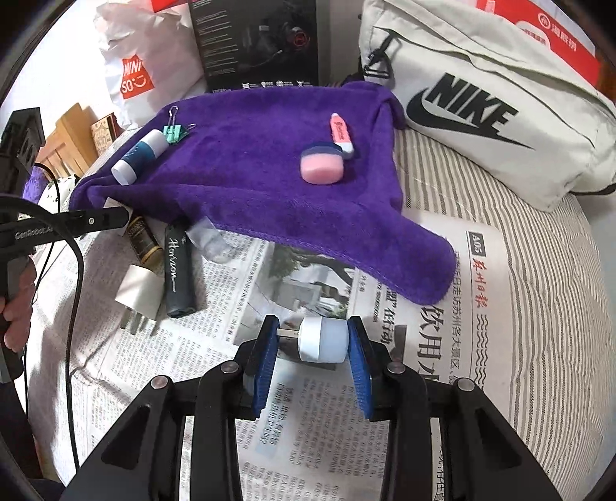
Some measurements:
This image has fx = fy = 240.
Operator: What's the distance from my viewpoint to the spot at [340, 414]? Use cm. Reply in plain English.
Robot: Along the camera's viewing axis, the spot at [340, 414] is 10.3 cm out.
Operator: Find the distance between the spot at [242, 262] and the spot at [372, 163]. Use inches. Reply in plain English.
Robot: From the spot at [242, 262] to the spot at [372, 163] it is 4.9 in.
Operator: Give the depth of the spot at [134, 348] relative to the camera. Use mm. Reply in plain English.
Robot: In camera coordinates, the spot at [134, 348] has a depth of 122 mm.
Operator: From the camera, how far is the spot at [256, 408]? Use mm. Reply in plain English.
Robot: The distance between the lens and the spot at [256, 408] is 63 mm.
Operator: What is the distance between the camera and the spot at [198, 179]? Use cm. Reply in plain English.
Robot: Along the camera's viewing axis, the spot at [198, 179] is 20.0 cm out.
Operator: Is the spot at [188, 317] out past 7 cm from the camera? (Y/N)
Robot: Y
